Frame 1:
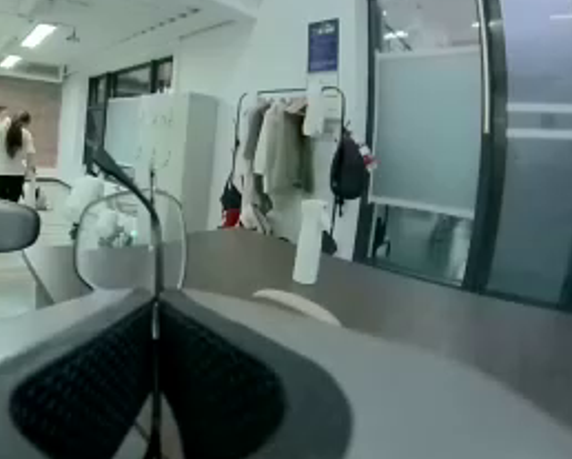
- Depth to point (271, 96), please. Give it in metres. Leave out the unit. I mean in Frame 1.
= 2.89
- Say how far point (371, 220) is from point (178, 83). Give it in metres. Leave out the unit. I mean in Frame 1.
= 2.76
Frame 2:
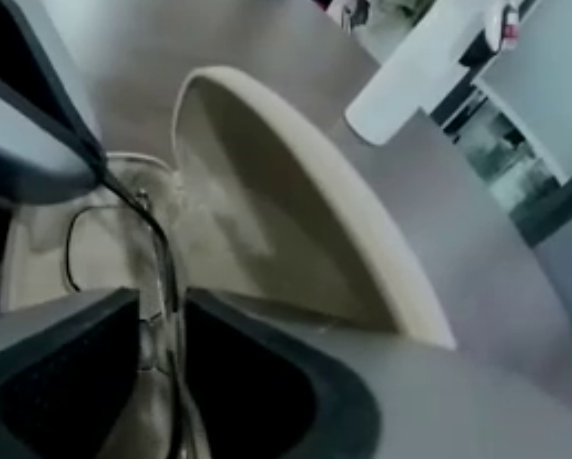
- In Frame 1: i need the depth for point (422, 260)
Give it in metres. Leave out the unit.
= 2.97
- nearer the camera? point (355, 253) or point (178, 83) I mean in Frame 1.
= point (355, 253)
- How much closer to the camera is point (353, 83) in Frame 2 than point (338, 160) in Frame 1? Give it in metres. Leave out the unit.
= 1.98
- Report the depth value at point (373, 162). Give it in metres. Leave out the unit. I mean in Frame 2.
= 0.34
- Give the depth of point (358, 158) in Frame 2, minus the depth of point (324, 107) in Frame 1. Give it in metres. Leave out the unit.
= -2.31
